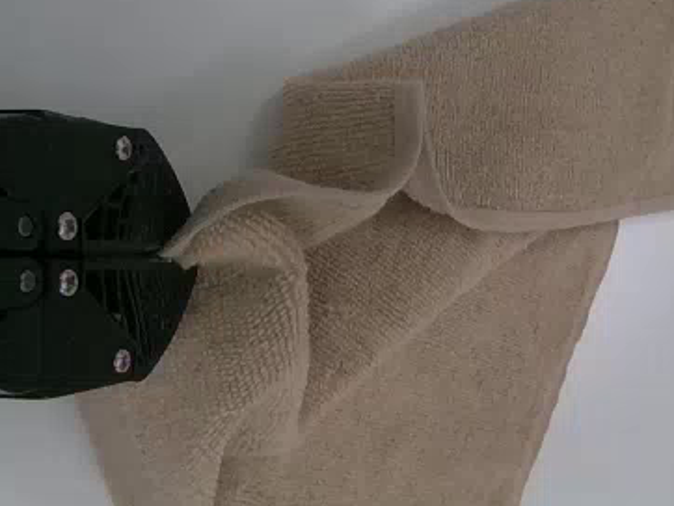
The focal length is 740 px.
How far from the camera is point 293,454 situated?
29.3cm

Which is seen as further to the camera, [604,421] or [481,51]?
[604,421]

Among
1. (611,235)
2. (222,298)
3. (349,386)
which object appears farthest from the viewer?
(611,235)

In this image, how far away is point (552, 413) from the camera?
36.7 centimetres

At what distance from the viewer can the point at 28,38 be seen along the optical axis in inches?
9.56

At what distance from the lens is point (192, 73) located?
0.268 metres

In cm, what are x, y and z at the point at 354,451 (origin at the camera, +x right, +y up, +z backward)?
(0.8, -8.3, -30.9)

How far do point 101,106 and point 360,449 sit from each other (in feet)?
0.548

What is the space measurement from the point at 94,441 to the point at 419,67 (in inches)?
7.23

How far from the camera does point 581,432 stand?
0.386 meters

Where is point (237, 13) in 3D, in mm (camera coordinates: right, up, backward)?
(-35, 87, -271)

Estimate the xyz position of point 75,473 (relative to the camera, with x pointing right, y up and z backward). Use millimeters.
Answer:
(-87, -75, -261)

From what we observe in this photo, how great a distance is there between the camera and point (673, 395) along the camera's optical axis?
0.427m

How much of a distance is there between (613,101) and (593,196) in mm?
48

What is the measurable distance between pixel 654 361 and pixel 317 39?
0.894ft

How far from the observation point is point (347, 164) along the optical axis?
0.869 feet

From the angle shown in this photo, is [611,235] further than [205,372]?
Yes

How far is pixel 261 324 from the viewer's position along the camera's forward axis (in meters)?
0.228

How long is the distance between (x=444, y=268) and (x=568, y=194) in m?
0.085

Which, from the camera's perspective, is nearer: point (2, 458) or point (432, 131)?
point (2, 458)

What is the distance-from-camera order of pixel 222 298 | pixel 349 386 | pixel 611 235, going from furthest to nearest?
1. pixel 611 235
2. pixel 349 386
3. pixel 222 298

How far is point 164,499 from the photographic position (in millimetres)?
254

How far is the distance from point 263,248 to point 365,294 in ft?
0.240
